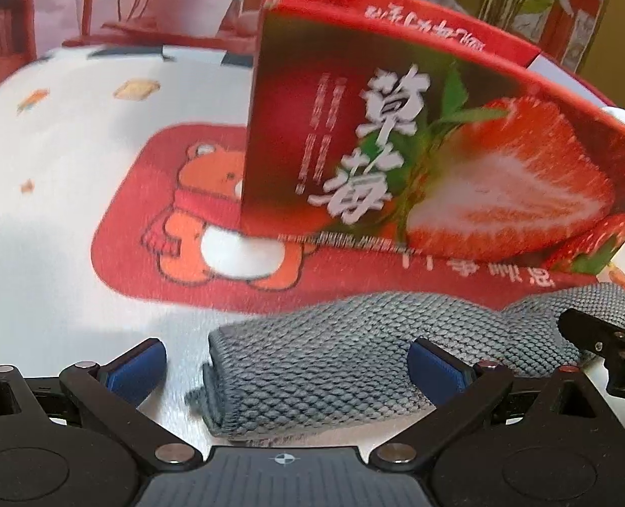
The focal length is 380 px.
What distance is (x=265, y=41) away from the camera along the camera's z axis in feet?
0.43

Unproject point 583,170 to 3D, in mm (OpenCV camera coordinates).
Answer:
(165, -49, 179)

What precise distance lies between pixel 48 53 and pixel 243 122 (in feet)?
1.23

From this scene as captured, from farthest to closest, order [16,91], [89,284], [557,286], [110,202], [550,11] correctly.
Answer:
[550,11], [16,91], [557,286], [110,202], [89,284]

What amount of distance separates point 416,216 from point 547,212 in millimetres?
92

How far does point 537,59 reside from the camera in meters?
0.33

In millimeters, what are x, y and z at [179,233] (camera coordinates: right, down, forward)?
(-75, -11, 204)

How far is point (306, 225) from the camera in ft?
0.67

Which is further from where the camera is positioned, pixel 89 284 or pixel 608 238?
pixel 608 238

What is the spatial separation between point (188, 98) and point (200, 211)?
0.536 feet

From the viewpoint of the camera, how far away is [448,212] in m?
0.20

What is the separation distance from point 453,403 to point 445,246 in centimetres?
15.8

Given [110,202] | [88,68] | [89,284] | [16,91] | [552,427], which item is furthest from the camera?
[88,68]

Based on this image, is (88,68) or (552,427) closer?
(552,427)

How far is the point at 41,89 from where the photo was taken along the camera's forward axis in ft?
0.98

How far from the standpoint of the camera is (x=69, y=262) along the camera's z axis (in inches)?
6.80

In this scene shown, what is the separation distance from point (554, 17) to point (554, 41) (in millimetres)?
49

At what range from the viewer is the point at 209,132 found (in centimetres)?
28.2

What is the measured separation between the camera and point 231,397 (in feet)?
0.38

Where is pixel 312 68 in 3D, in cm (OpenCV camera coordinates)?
(0.1, -7.5, 13.9)

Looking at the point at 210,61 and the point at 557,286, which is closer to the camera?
the point at 557,286

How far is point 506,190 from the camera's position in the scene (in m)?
0.19

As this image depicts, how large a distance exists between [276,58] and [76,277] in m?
0.14
